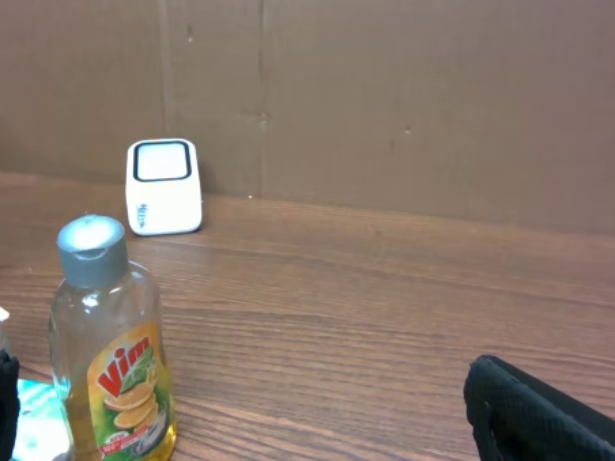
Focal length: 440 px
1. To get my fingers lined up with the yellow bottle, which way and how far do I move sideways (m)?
left by 0.074 m
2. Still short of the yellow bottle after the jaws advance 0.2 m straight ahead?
no
